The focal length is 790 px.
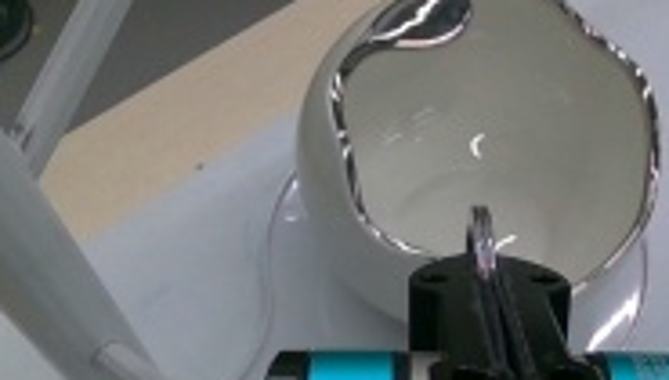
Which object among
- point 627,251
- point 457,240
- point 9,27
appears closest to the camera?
point 627,251

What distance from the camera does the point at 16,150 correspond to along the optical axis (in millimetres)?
142

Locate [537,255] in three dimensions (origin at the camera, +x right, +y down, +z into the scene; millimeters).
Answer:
(87, 28, 331)

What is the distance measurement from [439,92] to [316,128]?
7.4 centimetres

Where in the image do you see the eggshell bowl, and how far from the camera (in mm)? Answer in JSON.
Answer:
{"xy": [489, 139], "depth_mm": 335}

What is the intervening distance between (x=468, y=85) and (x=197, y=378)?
0.163 metres

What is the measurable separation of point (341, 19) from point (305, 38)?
0.025 meters

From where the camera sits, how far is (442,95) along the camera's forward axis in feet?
1.063

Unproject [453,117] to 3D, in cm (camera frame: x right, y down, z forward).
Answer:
(5.1, -3.0, 33.1)

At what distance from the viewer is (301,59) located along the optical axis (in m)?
0.452

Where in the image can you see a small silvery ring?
(479, 237)

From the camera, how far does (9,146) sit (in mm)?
141

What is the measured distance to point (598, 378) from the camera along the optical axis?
0.078m

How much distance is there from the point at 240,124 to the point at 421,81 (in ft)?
0.450

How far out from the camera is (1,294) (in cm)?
15.7

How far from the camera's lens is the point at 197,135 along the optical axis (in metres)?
0.419

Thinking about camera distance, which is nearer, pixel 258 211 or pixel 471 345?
pixel 471 345

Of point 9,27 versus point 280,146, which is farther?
point 9,27

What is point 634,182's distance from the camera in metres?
0.290
